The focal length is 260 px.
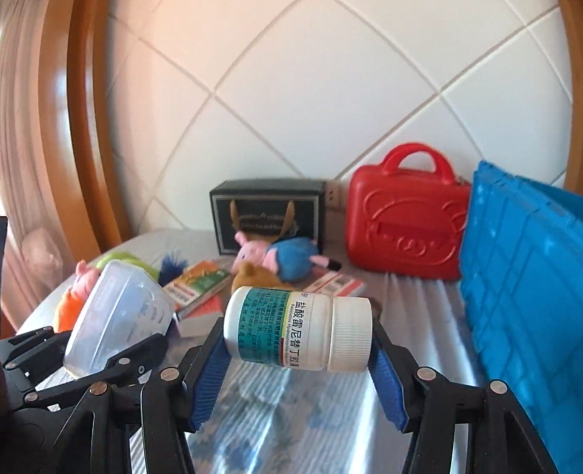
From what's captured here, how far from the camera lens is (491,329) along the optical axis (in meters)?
0.259

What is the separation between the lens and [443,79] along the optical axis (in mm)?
455

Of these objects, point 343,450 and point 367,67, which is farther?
point 367,67

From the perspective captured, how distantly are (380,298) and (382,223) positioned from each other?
5.86 inches

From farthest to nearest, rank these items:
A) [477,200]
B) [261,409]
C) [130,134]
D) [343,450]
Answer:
[130,134]
[477,200]
[261,409]
[343,450]

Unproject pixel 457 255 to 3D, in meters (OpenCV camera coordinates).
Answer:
(0.345, 0.035, 0.464)

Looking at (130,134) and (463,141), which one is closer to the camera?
(463,141)

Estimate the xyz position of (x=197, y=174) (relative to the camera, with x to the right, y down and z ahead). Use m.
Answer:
(-0.283, -0.189, 0.736)

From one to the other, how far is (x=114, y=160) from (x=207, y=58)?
0.527 meters

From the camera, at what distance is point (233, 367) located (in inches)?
14.09

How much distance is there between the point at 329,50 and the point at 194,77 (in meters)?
0.375

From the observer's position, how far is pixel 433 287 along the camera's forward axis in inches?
19.31

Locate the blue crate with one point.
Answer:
(557,316)

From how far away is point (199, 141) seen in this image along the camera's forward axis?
0.688 m

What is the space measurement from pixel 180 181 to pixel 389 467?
855 millimetres

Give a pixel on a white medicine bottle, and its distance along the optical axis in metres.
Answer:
(299, 329), 0.085 metres

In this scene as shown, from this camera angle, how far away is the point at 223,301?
1.487ft

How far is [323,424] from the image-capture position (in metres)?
0.268

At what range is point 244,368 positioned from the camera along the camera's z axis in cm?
35.6
